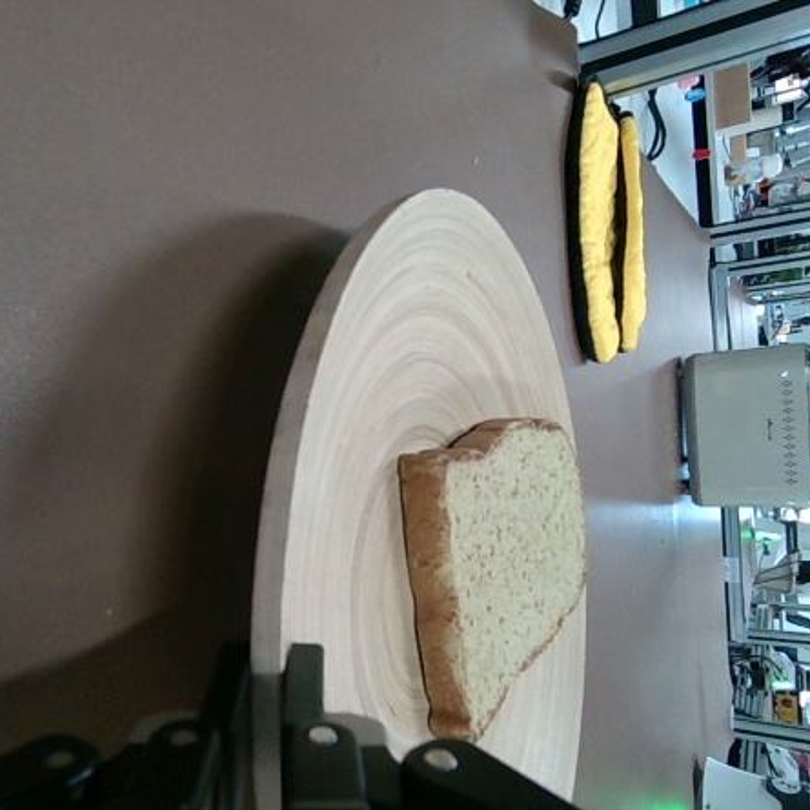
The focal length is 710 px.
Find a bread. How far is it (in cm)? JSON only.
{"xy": [494, 505], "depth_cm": 29.0}
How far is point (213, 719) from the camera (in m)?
0.127
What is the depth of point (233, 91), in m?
0.227
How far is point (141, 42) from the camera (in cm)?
19.5
